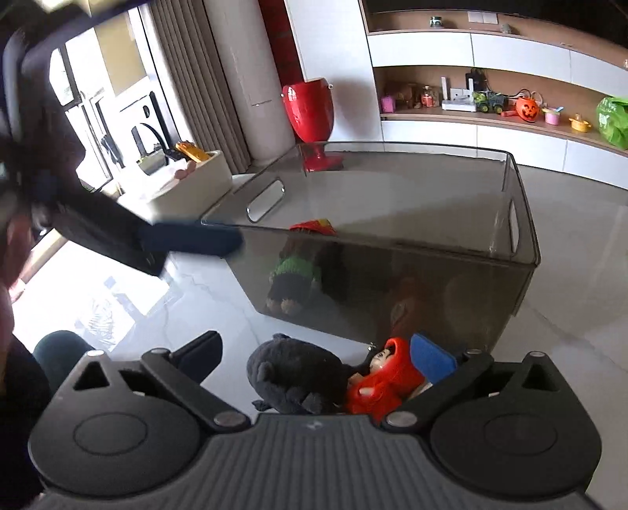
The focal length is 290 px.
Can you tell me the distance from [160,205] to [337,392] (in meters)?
0.455

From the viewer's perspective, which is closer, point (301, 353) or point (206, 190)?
point (301, 353)

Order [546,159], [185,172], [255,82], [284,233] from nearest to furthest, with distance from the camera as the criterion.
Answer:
[284,233] → [185,172] → [546,159] → [255,82]

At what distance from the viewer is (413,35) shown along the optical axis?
3.464 feet

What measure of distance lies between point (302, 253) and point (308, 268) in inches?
0.66

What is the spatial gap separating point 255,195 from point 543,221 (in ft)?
1.465

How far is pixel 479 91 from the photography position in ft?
4.189

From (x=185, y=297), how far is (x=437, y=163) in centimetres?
39.0

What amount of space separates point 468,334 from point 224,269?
0.341 meters

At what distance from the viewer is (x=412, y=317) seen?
0.773ft

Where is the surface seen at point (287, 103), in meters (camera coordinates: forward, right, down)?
(1.301, -0.147, -0.810)

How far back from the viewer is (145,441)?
0.141 ft

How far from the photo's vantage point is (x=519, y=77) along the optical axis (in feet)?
3.587

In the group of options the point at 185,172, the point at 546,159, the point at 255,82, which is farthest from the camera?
the point at 255,82

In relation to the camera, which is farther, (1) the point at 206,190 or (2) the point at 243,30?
(2) the point at 243,30

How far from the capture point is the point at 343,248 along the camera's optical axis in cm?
21.0

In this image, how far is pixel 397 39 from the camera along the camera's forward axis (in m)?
1.106

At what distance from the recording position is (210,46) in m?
1.284

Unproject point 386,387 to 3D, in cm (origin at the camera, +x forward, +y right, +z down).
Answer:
(21.8, 5.6, 9.8)

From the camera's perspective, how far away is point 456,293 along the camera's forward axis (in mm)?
195

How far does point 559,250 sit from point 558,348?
0.575 feet

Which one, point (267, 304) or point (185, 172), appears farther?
point (185, 172)

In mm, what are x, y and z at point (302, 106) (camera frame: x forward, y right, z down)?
(1271, -72, -772)
